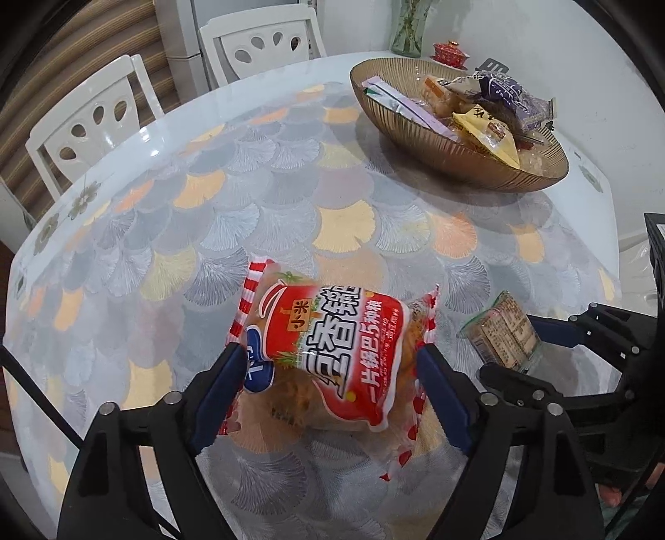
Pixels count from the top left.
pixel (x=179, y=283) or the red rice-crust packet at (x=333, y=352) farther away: Pixel (x=179, y=283)
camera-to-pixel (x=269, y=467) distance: 117 mm
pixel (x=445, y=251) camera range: 186 mm
